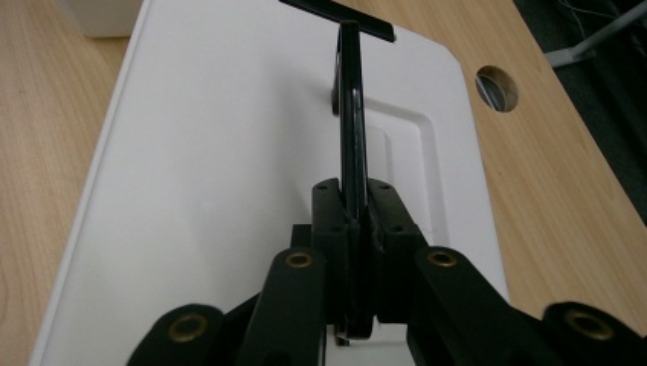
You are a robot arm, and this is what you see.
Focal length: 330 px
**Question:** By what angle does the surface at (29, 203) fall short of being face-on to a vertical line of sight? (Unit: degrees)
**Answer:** 0

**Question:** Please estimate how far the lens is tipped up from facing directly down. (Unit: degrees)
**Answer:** 23

